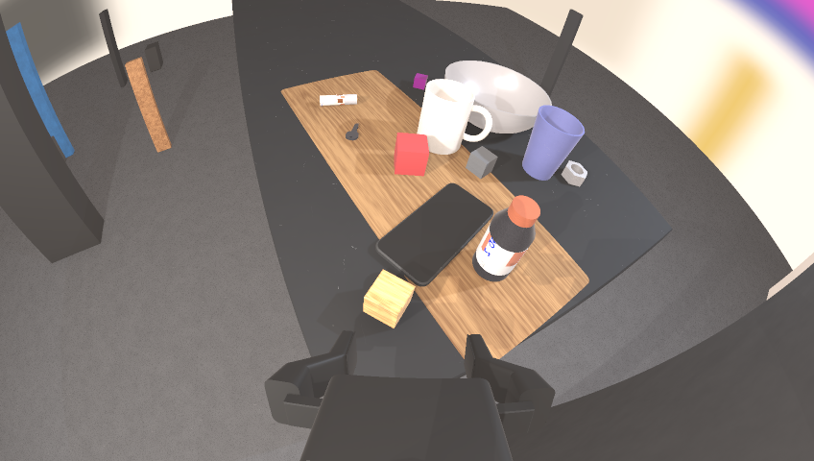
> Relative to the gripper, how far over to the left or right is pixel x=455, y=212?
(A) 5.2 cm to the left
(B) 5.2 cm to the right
B
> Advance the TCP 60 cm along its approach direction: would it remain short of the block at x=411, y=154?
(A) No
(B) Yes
A
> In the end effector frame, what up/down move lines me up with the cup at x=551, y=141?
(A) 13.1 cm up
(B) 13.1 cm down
A
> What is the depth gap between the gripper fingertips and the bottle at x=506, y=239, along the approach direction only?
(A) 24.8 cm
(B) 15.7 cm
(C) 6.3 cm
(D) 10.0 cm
B
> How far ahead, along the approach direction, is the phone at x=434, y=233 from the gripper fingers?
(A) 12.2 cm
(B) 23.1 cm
B
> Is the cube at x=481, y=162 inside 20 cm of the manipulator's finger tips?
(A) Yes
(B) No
B
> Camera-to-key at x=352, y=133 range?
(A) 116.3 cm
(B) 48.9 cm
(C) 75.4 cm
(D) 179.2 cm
B
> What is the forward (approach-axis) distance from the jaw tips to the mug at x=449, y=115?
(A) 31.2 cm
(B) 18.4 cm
A
